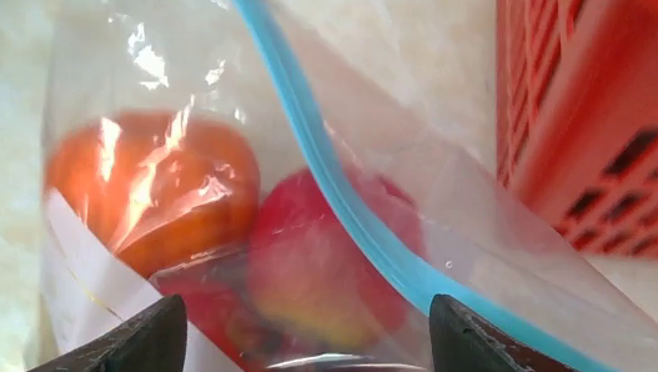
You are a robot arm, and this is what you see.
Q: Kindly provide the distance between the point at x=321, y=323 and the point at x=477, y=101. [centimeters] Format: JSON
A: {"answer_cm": 20.9}
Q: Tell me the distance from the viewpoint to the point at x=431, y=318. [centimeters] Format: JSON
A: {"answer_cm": 15.1}
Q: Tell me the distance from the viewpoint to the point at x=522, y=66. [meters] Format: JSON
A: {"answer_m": 0.236}
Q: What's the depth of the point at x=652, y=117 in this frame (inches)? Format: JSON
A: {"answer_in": 5.7}
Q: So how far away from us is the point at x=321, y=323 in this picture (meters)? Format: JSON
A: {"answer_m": 0.189}
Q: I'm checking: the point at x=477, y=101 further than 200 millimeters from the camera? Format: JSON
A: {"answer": true}
